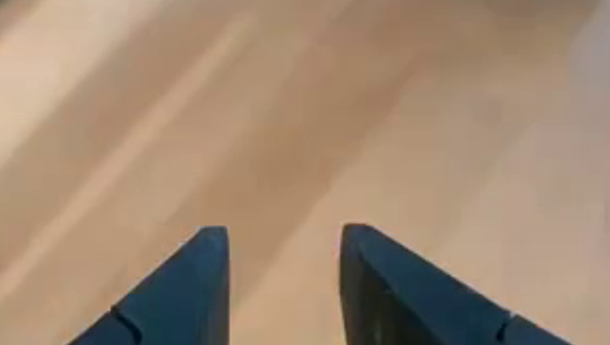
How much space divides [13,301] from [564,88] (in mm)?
230

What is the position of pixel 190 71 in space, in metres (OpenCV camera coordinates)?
(-0.055, -0.047, 0.318)

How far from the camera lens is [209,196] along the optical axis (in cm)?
27.7

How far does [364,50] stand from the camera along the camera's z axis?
307 mm

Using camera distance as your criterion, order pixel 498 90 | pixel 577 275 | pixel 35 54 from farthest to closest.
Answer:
1. pixel 35 54
2. pixel 498 90
3. pixel 577 275

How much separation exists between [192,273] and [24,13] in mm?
330

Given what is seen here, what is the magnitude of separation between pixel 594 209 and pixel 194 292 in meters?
0.203

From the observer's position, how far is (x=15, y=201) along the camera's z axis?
0.954 feet

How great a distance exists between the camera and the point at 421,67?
298mm

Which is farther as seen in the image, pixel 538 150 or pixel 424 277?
pixel 538 150

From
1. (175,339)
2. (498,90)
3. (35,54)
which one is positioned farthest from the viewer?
(35,54)

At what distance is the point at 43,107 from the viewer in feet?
1.052

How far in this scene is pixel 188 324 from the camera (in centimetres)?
7.2

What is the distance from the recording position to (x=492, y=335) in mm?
72

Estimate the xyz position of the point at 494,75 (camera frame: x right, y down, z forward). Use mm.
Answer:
(74, -39, 289)

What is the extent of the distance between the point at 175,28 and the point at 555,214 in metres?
0.192

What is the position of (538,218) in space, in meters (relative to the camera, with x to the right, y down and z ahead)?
(0.079, 0.015, 0.251)

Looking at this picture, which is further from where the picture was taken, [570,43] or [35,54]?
[35,54]

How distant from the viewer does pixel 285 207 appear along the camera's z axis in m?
0.269

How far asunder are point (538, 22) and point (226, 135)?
138mm

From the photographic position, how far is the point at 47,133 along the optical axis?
31.1cm

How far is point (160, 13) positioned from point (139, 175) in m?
0.100
